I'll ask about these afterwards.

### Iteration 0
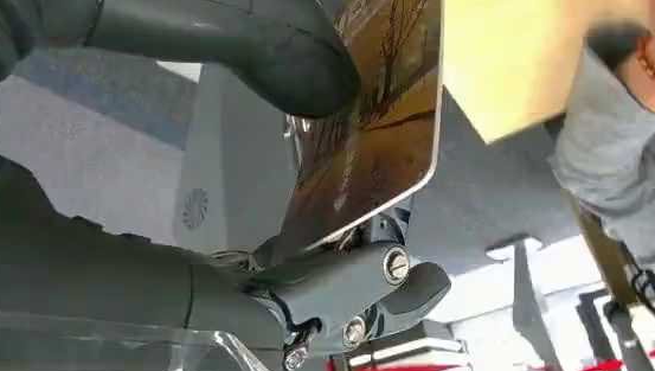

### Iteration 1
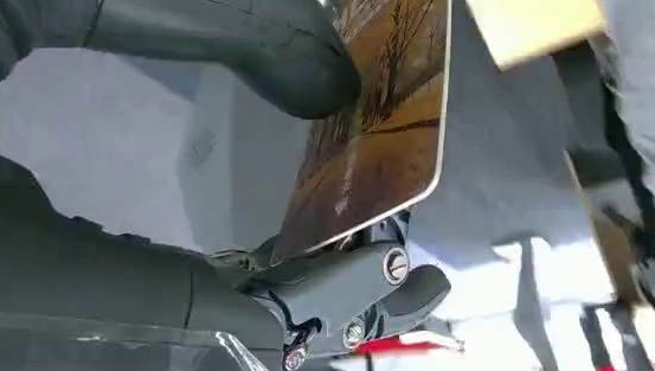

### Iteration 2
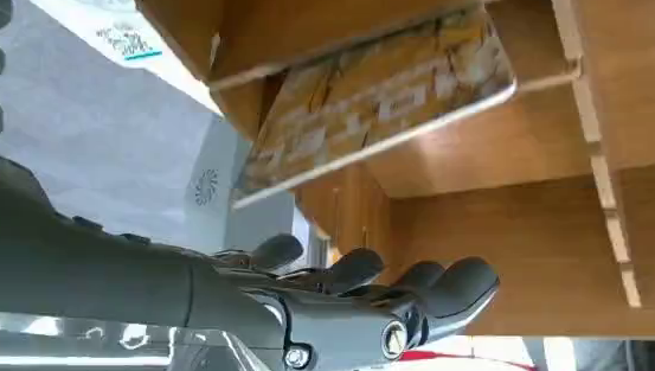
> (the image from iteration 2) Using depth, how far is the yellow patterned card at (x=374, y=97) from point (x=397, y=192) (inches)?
5.4
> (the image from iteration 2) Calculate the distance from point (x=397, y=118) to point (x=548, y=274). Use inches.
5.4
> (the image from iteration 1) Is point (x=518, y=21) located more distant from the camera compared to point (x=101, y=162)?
No.
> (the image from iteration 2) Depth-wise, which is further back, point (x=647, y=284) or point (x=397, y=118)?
point (x=647, y=284)
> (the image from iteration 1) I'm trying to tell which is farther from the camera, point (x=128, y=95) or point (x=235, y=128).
point (x=128, y=95)
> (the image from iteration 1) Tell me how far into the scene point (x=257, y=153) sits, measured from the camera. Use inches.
41.5
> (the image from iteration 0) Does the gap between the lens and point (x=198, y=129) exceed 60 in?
No.
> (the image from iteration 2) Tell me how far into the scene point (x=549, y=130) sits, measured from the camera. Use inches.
7.2
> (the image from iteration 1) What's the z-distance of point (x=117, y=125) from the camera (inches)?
68.2
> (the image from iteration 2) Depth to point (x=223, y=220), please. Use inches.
44.9
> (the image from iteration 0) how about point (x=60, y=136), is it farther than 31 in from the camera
Yes.
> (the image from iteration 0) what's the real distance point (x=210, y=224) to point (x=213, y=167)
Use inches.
4.6
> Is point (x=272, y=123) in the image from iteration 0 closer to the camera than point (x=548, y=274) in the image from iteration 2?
No.
